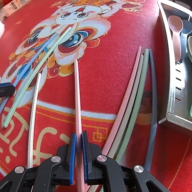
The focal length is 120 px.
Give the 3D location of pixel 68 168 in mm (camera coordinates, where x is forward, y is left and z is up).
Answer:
(66, 18, -49)

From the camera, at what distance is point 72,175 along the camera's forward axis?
2.50 inches

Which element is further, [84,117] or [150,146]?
[84,117]

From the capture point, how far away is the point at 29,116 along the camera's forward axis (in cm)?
14.4

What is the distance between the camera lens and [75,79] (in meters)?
0.154

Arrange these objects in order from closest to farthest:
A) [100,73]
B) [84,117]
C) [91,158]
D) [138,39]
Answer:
[91,158] → [84,117] → [100,73] → [138,39]

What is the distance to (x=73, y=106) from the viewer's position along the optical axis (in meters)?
0.141

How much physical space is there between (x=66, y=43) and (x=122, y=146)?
0.610 ft

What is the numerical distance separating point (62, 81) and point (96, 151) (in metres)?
0.109

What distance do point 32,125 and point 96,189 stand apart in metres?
0.112

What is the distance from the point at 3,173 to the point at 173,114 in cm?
23.6

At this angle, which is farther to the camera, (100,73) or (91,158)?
(100,73)

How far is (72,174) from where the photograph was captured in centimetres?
6.3

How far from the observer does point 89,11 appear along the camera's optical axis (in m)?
0.240

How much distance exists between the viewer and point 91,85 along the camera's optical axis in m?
0.149

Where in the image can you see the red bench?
(175,172)

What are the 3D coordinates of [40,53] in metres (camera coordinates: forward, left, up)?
(0.196, 0.104, 0.085)

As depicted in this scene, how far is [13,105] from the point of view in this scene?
0.153 meters
